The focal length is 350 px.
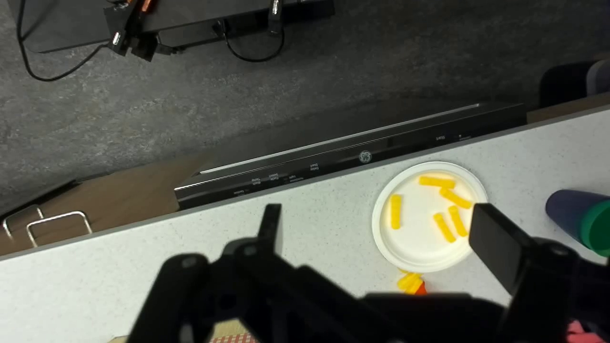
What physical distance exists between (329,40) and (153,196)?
2.960 feet

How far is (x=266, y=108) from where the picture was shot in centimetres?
140.5

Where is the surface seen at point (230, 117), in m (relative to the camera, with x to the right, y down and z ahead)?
(-0.305, -0.220, 1.411)

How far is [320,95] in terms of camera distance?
1399 mm

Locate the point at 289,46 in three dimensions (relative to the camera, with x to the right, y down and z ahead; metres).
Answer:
(-0.063, -0.485, 1.346)

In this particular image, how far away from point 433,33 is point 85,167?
4.935 feet

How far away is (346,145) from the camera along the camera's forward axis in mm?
600

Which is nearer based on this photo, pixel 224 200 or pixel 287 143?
pixel 224 200

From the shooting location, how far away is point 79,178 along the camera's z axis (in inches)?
57.52

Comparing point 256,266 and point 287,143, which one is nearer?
point 256,266

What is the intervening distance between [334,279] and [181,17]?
54.7 centimetres

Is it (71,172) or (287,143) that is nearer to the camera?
(287,143)

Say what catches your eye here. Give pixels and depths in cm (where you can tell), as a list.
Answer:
- floor [381,71]: 138.4 cm
- counter [315,238]: 54.9 cm
- dishwasher [353,159]: 58.3 cm
- drawers [133,196]

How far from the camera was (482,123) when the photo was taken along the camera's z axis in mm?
582

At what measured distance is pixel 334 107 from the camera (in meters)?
1.41

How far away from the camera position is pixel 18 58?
132.6 cm

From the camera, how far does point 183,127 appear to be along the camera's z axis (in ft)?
4.65

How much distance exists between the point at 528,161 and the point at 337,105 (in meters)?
0.94
